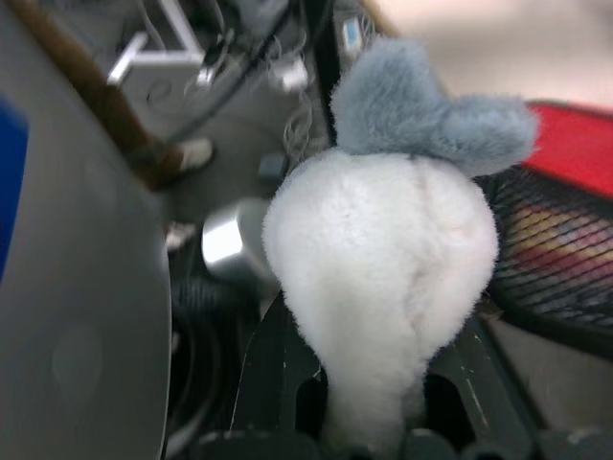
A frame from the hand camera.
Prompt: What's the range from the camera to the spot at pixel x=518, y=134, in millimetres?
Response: The depth is 66 mm.

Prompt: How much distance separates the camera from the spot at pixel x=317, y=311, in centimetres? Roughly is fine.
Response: Somewhere near 6 cm.

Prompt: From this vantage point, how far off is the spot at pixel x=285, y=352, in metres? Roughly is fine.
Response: It's 0.06 m away.

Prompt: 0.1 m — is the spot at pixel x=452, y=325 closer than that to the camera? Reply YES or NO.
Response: YES

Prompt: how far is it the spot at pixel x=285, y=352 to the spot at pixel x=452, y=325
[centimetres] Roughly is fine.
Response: 3 cm or so.

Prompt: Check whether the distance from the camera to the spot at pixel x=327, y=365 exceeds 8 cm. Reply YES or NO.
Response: NO

